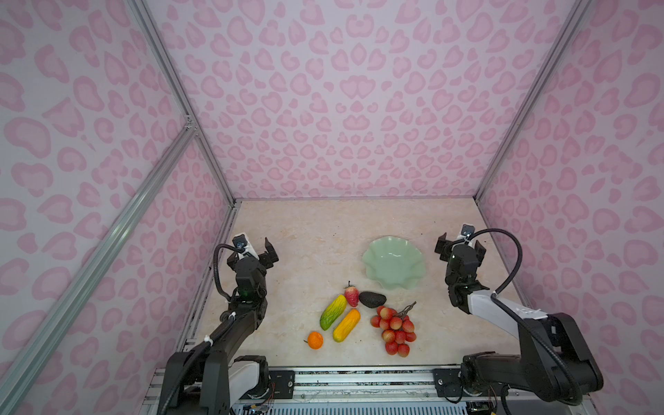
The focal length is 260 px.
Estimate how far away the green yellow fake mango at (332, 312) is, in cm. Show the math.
Edges: (319, 325), (346, 298)
Physical span ≈ 12.0 cm
Span in the image = sqrt((346 - 319)^2 + (325 - 298)^2) = 38 px
Distance = focal length * physical span / span in the image = 260 * 12.0 / 38 = 82.1 cm
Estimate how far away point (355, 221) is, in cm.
115.2
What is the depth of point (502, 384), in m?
0.745
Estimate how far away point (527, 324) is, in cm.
43.2
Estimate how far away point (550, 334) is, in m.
0.478
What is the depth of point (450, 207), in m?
1.211
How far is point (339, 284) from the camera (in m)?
0.952
